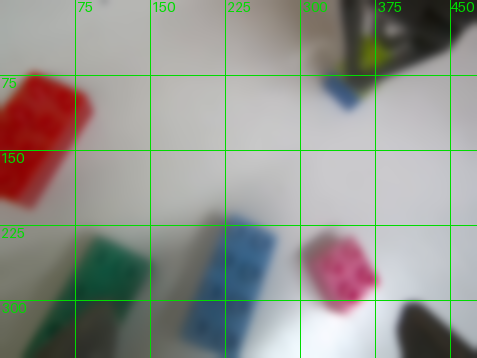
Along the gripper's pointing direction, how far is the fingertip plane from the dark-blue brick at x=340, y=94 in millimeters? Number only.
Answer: 165
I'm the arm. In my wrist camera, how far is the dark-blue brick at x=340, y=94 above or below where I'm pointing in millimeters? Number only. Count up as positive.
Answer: 21
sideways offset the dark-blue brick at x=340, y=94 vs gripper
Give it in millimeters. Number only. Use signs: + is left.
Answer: -67
